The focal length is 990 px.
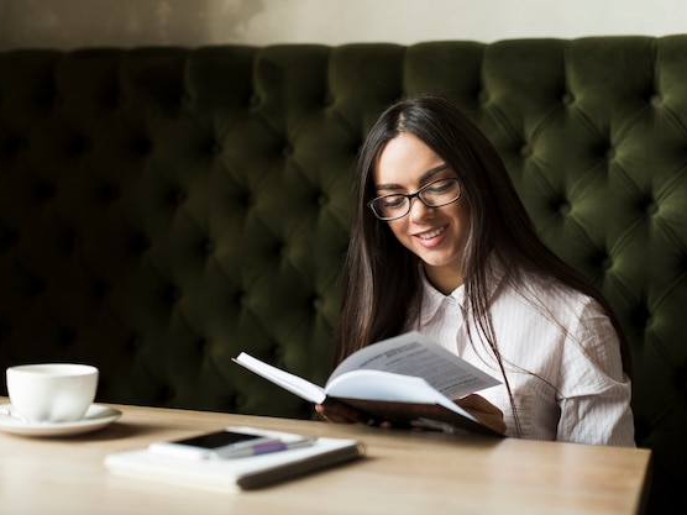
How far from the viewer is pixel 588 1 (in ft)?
7.03

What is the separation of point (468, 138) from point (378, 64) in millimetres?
455

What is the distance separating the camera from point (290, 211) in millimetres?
2134

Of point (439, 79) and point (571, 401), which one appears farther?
point (439, 79)

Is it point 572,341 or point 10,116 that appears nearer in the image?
point 572,341

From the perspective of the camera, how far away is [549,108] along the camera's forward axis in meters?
1.99

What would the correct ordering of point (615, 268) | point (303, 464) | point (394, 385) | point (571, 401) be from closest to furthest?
1. point (303, 464)
2. point (394, 385)
3. point (571, 401)
4. point (615, 268)

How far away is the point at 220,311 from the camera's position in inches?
85.8

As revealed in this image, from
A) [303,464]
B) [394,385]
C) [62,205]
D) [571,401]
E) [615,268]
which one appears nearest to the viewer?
[303,464]

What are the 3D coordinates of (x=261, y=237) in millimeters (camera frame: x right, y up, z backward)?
(-178, 43, -2157)

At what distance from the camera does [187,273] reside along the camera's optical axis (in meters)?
2.22

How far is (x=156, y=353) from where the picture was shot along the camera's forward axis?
7.32 ft

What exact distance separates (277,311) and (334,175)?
32 centimetres

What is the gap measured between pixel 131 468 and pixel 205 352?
126 cm

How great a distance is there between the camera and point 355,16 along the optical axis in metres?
2.30

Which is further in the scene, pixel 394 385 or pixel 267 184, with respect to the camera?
pixel 267 184

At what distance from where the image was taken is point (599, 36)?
2022 mm

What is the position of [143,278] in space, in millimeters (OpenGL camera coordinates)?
(-451, -47, -2248)

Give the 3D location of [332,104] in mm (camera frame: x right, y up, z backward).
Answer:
(-22, 328, -2129)

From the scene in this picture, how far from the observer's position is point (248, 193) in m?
2.19

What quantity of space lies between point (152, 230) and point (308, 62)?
1.70 ft

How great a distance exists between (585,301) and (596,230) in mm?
371

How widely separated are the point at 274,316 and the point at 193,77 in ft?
1.87
